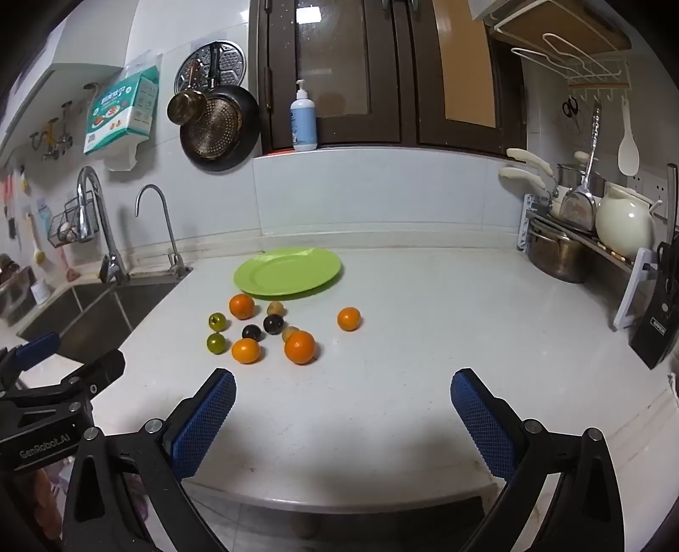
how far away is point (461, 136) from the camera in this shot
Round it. around 56 cm
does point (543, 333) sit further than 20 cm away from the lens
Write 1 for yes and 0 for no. 1
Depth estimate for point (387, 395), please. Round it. around 27 cm
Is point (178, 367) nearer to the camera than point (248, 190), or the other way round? point (178, 367)
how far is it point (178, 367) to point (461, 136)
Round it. around 80 cm
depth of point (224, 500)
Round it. around 17 cm
